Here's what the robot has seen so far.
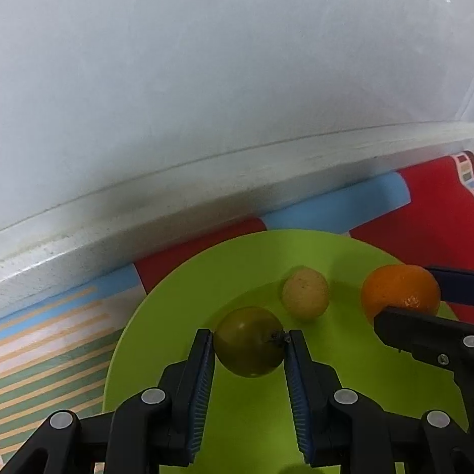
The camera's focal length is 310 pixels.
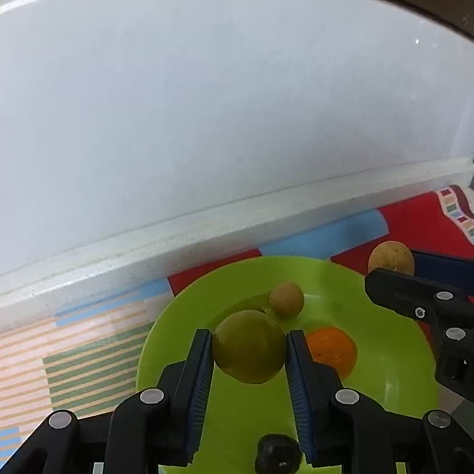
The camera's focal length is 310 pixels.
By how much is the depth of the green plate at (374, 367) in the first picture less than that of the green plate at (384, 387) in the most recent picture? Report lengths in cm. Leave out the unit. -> 4
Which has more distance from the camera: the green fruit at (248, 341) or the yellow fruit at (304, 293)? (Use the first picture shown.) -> yellow fruit
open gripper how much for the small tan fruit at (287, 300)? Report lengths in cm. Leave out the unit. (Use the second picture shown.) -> 3
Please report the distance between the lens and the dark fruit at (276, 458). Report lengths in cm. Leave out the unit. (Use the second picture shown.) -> 15
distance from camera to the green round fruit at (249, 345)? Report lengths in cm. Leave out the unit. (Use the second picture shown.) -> 10
